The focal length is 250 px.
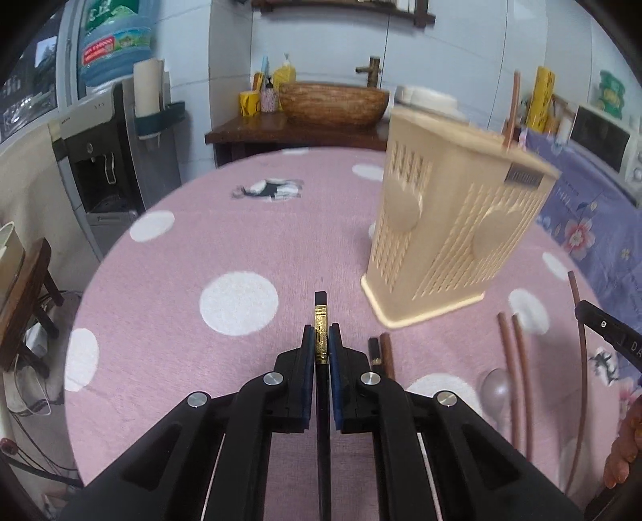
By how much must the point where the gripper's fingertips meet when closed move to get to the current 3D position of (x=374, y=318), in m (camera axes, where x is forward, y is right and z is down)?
(0.071, 0.044, 0.007)

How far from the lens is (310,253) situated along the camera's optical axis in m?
0.253

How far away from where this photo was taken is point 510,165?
9.7 cm

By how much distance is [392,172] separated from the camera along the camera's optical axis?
144mm

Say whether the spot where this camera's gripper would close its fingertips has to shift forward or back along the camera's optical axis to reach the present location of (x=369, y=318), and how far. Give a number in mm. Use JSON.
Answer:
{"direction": "forward", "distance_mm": 71}

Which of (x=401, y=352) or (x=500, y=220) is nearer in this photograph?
(x=500, y=220)

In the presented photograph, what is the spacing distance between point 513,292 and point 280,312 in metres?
0.270

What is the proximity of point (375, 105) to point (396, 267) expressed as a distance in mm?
694

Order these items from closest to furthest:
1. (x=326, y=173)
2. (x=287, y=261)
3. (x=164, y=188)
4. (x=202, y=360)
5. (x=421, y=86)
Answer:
(x=202, y=360), (x=287, y=261), (x=326, y=173), (x=164, y=188), (x=421, y=86)

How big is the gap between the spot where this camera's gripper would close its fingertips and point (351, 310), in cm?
8.0

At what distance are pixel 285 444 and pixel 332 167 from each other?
0.427 metres

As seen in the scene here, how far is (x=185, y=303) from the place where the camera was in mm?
196

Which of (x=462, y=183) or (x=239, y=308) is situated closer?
(x=462, y=183)

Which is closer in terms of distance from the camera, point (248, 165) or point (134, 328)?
point (134, 328)

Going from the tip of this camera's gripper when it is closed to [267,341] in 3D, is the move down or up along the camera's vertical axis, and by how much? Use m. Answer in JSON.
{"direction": "down", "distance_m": 0.021}

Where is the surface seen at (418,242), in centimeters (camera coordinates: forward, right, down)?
(13.6, 5.7, -1.5)

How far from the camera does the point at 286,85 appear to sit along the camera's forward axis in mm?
603

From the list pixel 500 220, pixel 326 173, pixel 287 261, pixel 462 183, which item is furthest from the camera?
pixel 326 173

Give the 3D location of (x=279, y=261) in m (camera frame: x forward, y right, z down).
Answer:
(0.243, -0.042, -0.007)

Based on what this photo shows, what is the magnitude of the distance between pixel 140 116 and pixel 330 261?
2.204ft

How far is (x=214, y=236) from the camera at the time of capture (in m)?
0.264

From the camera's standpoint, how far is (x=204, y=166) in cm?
77.3

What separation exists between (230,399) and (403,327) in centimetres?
16.3

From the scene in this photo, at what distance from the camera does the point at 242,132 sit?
63.1cm

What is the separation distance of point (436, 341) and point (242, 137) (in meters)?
0.730

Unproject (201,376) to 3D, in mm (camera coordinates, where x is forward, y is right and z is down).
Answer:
(152, -87, 78)

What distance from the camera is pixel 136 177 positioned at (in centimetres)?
54.1
